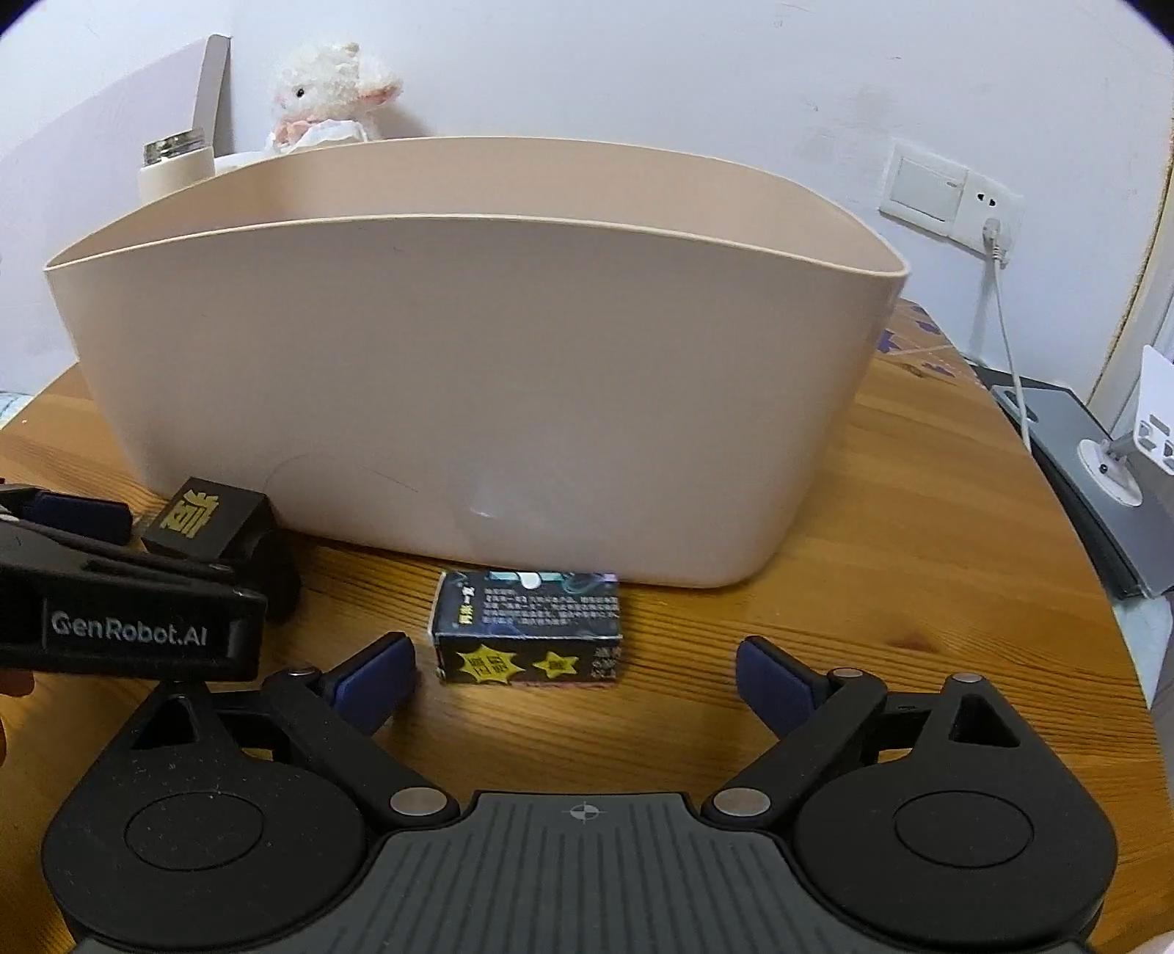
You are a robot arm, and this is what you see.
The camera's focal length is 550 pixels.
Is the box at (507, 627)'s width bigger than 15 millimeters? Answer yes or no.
Yes.
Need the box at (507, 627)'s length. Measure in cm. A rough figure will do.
5 centimeters.
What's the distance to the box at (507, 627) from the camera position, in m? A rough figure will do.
0.14 meters.
